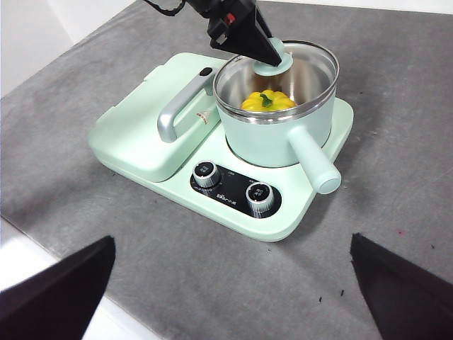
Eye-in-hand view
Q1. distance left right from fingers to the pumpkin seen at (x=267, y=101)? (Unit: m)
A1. right 0.044

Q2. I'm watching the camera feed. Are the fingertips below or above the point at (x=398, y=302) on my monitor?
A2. Above

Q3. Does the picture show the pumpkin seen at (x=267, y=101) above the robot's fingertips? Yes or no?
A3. Yes

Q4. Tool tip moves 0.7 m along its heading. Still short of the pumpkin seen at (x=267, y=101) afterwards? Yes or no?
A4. No

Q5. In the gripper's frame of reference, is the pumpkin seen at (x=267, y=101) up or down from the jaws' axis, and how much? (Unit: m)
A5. up 0.007

